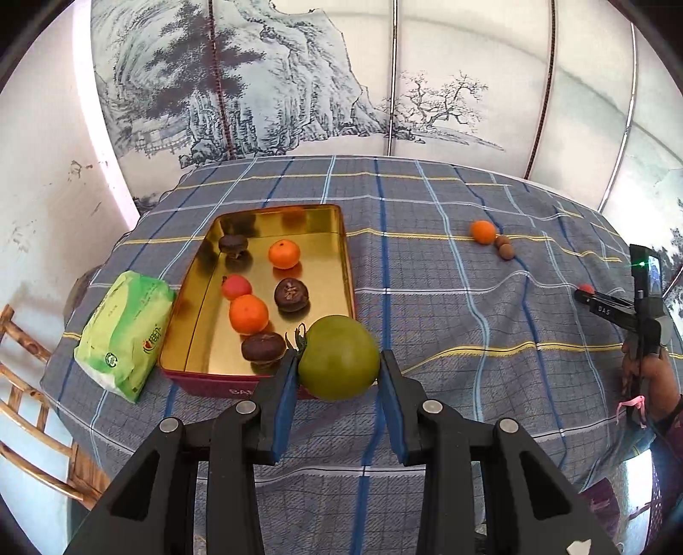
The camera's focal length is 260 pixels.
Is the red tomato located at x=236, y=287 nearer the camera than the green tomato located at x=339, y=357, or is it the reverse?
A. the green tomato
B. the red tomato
A
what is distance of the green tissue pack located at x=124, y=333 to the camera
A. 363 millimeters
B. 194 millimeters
B
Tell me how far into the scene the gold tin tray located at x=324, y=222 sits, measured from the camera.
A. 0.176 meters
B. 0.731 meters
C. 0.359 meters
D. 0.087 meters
C
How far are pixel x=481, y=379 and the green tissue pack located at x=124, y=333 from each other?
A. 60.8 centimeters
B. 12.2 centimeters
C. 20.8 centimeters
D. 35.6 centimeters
D
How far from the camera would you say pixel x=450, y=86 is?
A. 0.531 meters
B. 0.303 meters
A
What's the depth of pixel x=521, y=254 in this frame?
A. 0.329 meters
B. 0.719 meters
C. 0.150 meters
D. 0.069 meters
A
